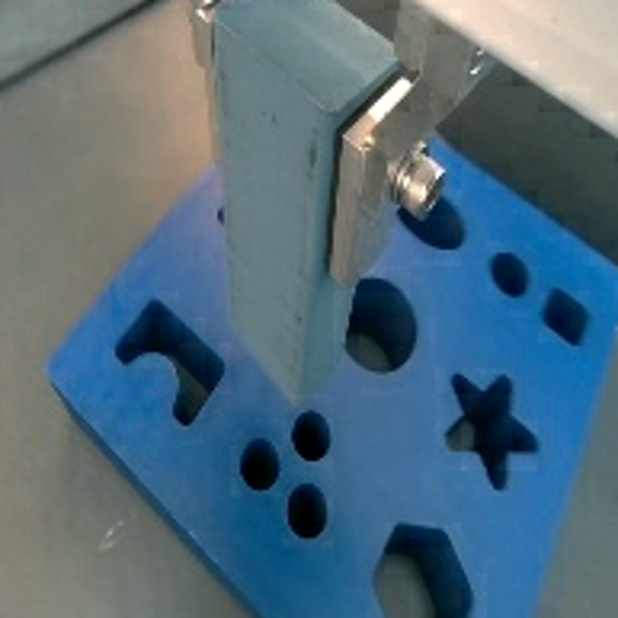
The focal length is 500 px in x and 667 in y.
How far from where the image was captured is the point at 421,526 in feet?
0.754

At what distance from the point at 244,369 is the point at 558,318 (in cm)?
18.4

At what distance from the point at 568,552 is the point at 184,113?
13.06 inches

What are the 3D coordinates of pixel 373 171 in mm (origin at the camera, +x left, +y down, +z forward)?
(-14, -22, 109)

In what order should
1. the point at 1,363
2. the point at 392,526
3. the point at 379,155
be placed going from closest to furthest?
the point at 379,155 → the point at 392,526 → the point at 1,363

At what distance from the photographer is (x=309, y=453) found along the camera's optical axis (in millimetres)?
264

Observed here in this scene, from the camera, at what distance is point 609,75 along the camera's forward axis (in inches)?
2.72

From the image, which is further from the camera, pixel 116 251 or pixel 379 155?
pixel 116 251

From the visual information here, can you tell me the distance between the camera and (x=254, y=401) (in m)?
0.243

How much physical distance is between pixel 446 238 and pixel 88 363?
0.708 feet

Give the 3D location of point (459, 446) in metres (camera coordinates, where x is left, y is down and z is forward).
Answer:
(-0.086, 0.060, 0.296)

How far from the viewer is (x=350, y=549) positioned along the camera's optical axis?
0.222m

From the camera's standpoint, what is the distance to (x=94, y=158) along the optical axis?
0.351m

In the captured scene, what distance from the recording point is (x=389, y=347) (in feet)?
1.018

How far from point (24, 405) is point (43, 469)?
3.3cm

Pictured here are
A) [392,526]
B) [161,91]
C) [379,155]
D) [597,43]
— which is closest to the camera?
[597,43]

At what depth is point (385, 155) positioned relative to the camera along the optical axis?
10.8 centimetres

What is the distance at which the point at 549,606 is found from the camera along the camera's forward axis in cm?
27.2

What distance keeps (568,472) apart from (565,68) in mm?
213

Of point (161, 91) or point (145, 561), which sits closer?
point (145, 561)

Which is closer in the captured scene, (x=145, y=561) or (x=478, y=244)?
(x=145, y=561)

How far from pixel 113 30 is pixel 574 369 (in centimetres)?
38.6

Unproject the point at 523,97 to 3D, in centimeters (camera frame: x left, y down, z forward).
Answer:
(-14.5, -10.7, 34.4)
